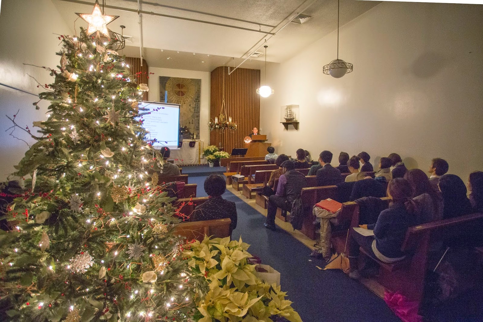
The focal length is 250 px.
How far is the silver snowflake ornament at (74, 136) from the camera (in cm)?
110.5
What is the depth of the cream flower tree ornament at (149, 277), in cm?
104.4
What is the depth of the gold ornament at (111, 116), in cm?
115.8
